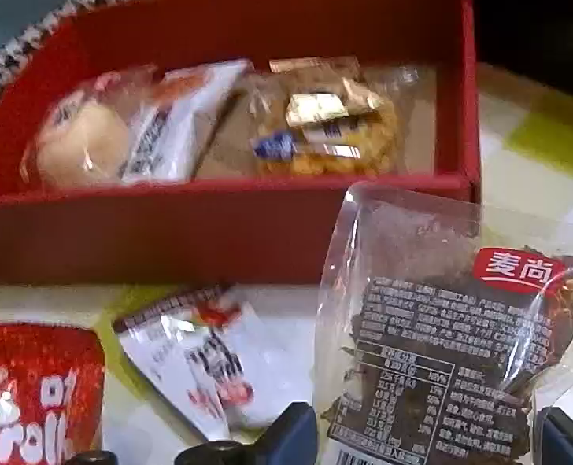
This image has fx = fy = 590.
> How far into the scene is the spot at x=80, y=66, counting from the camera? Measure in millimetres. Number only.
404
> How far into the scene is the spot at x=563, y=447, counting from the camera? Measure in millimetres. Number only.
97
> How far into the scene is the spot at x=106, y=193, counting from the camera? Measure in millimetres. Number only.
247
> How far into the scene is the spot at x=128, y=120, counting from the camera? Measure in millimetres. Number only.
347
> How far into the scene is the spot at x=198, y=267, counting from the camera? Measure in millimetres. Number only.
277
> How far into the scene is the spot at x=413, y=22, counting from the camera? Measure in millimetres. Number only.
343
